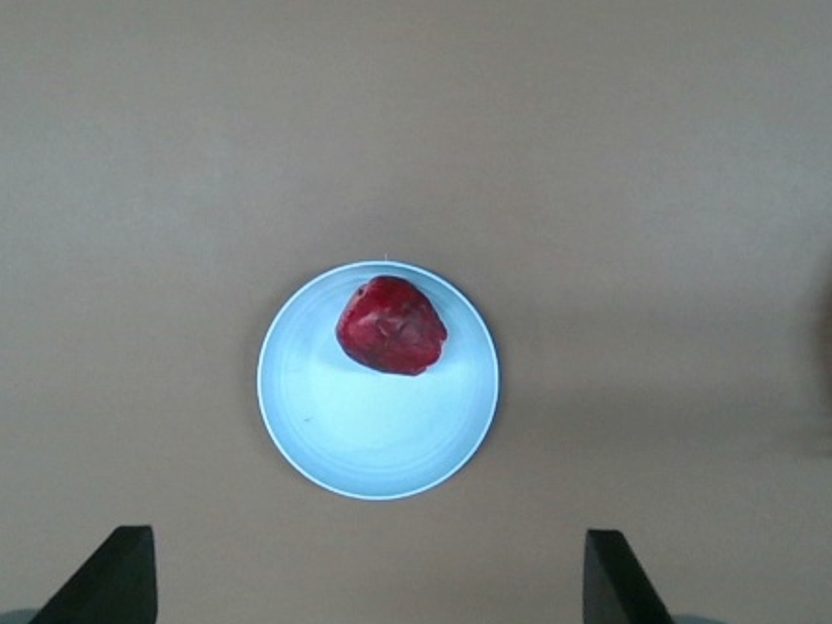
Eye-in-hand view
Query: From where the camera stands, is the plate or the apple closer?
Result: apple
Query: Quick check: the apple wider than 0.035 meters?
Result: yes
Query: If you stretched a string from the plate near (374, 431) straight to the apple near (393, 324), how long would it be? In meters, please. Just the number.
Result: 0.130
